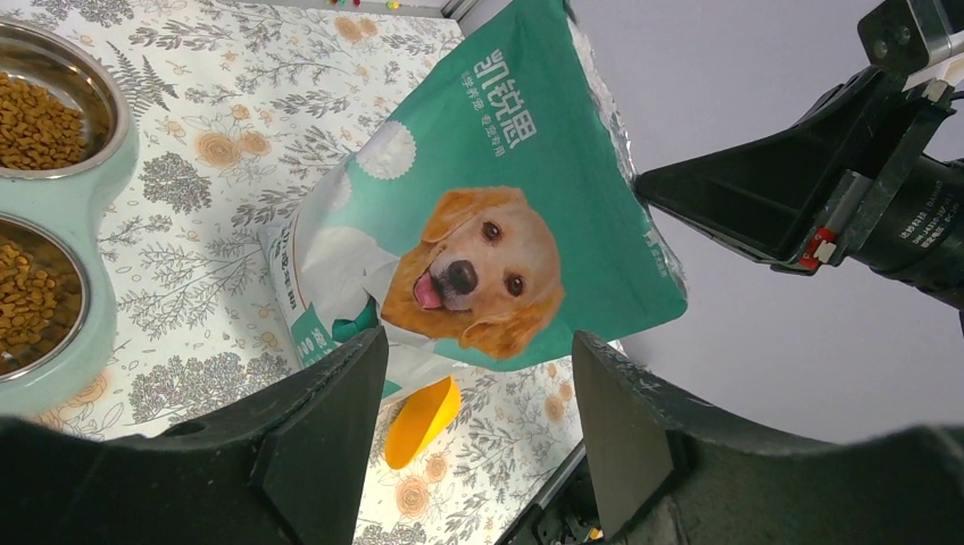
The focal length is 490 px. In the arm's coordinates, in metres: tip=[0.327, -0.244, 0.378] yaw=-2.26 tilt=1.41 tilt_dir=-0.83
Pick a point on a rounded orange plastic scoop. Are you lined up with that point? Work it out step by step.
Rounded orange plastic scoop: pixel (430, 411)
Going straight down, the gripper lands at: (188, 458)
Error right in the image ≈ 0.202 m
Error up in the image ≈ 0.060 m
Image right, in the arm's axes = (cos(yaw), sin(yaw)) = (cos(-2.26), sin(-2.26)) = (-0.636, -0.772)
Image up, in the arm's axes = (-sin(yaw), cos(yaw)) = (0.772, -0.636)
Move = error right * image right + error up * image up = 0.202 * (-0.636, -0.772) + 0.060 * (0.772, -0.636) = (-0.082, -0.194) m
Goal = tip + move = (0.327, -0.244) + (-0.082, -0.194) = (0.245, -0.438) m
Length of the move = sqrt((-0.082)^2 + (-0.194)^2) = 0.211 m
Lined up (within 0.02 m)? 0.211 >= 0.02, so no
